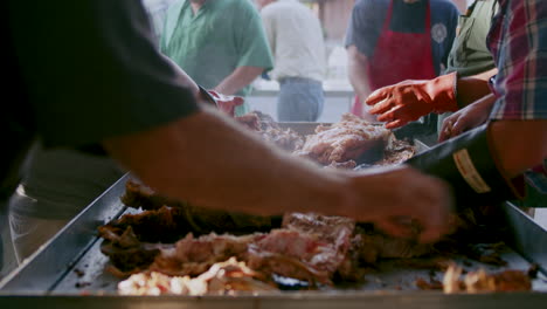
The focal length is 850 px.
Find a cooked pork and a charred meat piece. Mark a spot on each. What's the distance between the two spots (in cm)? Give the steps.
Cooked pork: pixel (271, 130), depth ≈ 238.1 cm
Charred meat piece: pixel (188, 215), depth ≈ 173.5 cm
Difference across the image ≈ 25.4 cm
Depth difference = 238.1 - 173.5 = 64.6 cm
Total distance = sqrt(difference across the image^2 + depth difference^2) = sqrt(25.4^2 + 64.6^2) = 69.4 cm
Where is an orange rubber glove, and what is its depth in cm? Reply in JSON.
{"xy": [414, 100], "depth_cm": 201.6}
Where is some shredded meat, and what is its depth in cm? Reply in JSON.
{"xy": [346, 142], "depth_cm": 213.7}
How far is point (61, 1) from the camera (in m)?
1.21
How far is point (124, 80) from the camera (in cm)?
123.0
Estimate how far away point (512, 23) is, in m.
1.64
